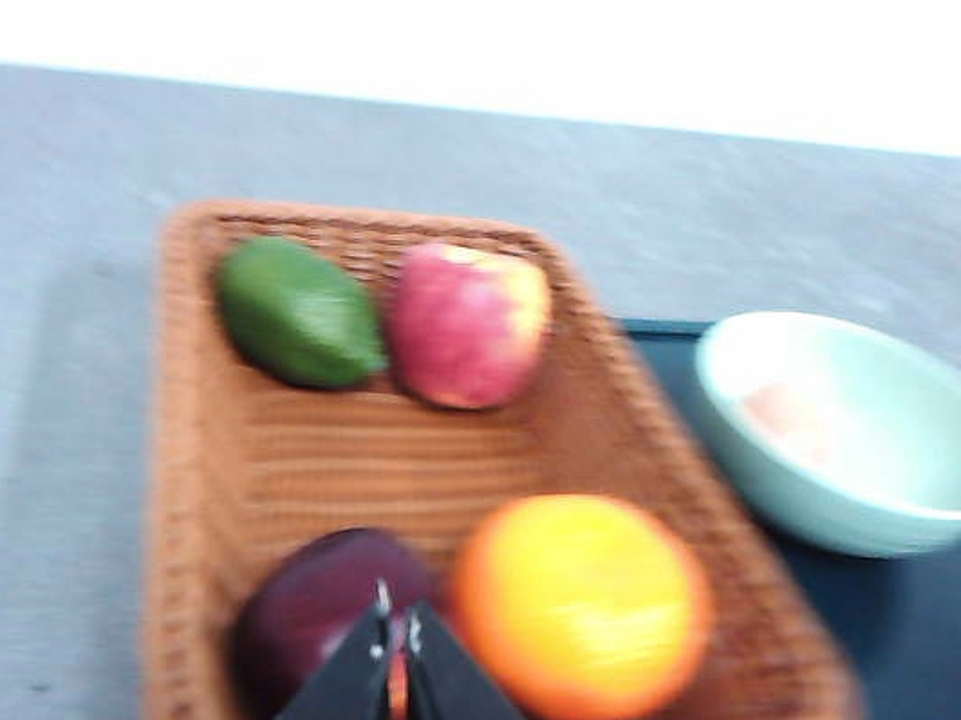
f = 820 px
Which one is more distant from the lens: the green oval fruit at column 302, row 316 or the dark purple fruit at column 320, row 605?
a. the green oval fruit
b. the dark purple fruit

a.

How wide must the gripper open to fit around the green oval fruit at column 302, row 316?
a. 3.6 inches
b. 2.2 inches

b.

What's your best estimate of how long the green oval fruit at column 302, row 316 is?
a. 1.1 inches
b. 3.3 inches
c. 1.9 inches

b.

